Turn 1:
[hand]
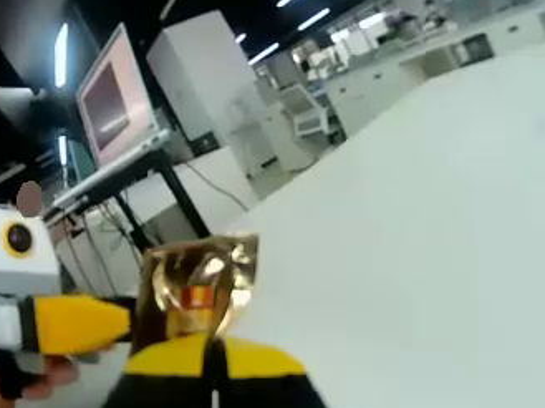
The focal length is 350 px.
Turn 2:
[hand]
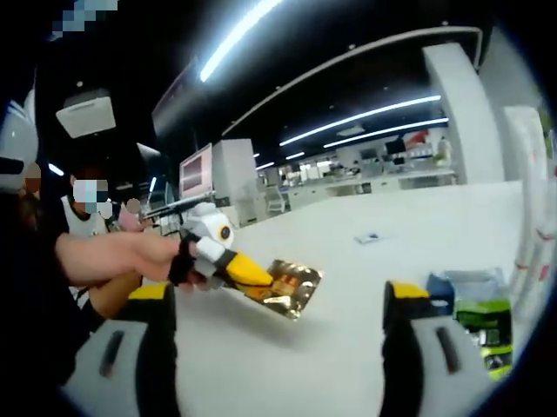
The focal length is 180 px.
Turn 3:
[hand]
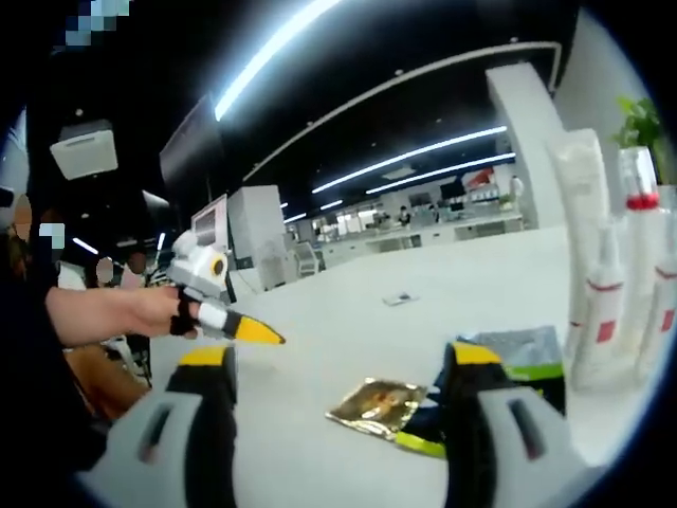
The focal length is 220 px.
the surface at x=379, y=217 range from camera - 518 centimeters.
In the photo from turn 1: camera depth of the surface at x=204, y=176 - 203 centimeters.
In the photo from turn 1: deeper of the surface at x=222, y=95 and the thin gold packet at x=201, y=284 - The surface at x=222, y=95.
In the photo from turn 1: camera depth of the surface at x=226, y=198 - 208 centimeters.
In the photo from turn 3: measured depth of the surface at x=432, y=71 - 186 centimeters.
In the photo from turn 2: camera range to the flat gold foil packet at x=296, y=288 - 16 centimeters.
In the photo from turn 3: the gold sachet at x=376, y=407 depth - 15 centimeters.
